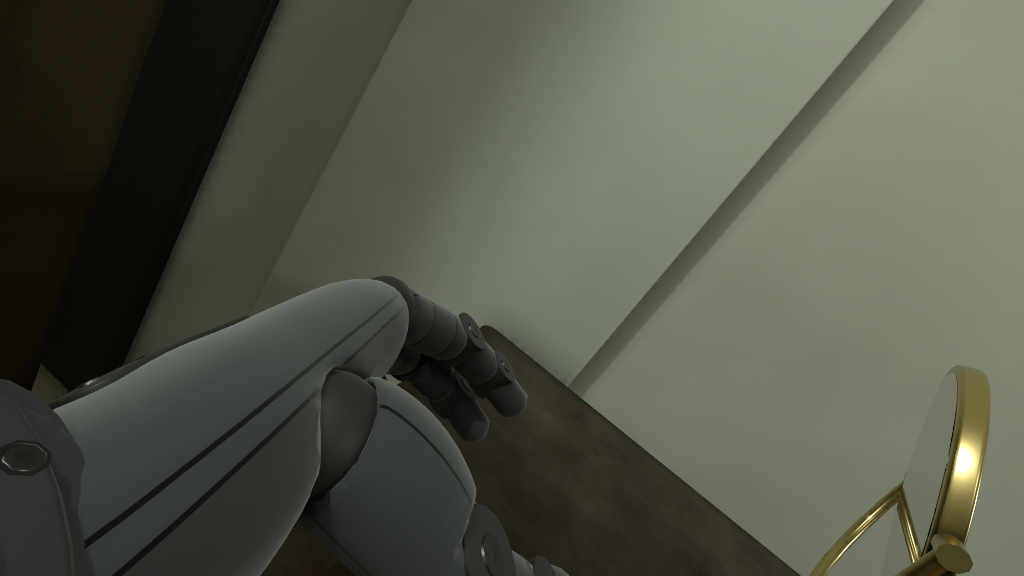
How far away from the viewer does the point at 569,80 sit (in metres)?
0.530

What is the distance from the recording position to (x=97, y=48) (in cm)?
47.8

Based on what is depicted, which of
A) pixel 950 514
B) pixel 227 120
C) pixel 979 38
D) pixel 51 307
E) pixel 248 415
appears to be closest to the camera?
pixel 248 415

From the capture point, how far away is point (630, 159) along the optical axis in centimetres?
52.4

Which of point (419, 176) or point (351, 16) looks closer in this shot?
point (419, 176)

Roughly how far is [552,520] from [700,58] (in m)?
0.497

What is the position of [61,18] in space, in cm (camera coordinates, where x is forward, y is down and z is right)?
(45.5, -28.1, -47.0)

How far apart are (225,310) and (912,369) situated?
1.033 meters

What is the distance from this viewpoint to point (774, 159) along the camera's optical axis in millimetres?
522

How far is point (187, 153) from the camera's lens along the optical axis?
2.438ft

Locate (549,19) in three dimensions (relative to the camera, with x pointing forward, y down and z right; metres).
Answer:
(0.526, -0.324, 0.045)

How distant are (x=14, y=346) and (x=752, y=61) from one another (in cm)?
101.7

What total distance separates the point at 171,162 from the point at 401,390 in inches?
35.63

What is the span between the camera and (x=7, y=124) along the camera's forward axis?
47.9 centimetres

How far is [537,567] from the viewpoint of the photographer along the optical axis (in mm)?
120

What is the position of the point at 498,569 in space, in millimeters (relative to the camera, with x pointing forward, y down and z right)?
(97, 63, -3)

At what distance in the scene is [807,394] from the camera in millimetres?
551

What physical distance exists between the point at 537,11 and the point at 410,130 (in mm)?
218

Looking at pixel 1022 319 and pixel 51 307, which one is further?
pixel 51 307

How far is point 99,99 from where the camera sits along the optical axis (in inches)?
19.94

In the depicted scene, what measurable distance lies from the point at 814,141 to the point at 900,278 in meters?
0.187

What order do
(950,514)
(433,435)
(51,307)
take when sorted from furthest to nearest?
(51,307), (950,514), (433,435)

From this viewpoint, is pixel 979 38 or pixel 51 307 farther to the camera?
pixel 51 307
